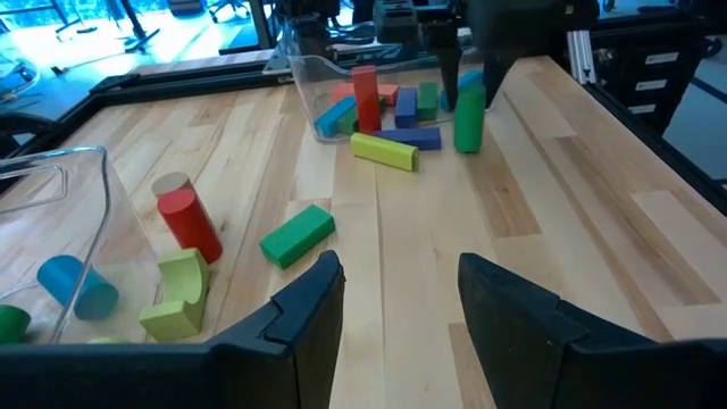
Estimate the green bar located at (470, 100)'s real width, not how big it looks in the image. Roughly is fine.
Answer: 0.03 m
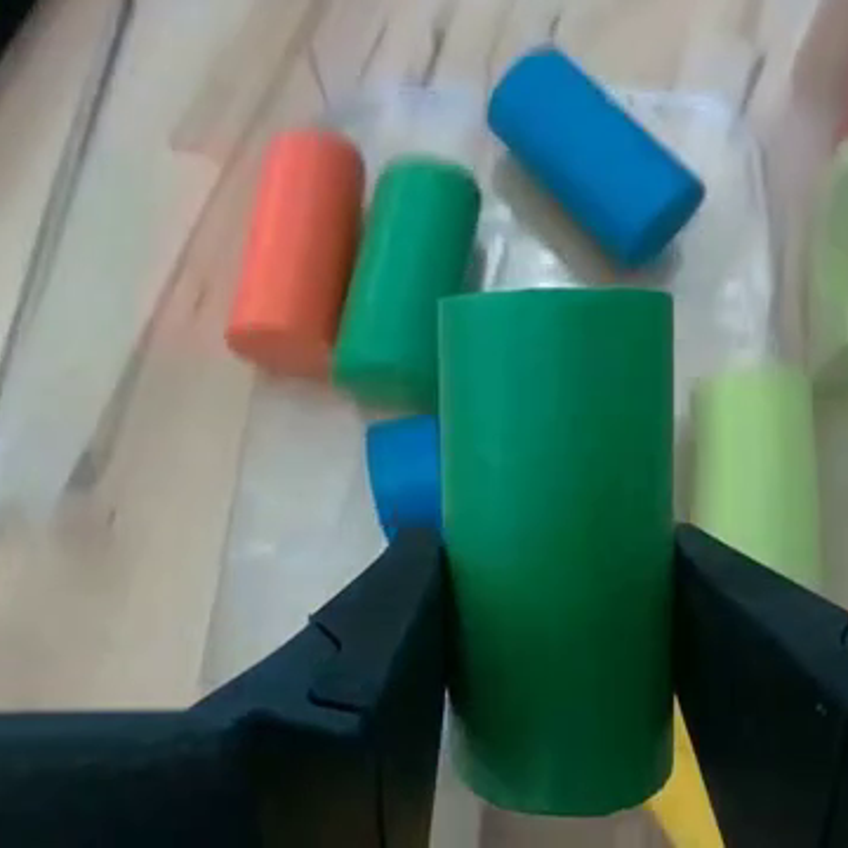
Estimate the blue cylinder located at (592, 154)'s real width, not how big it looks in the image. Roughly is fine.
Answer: 0.03 m
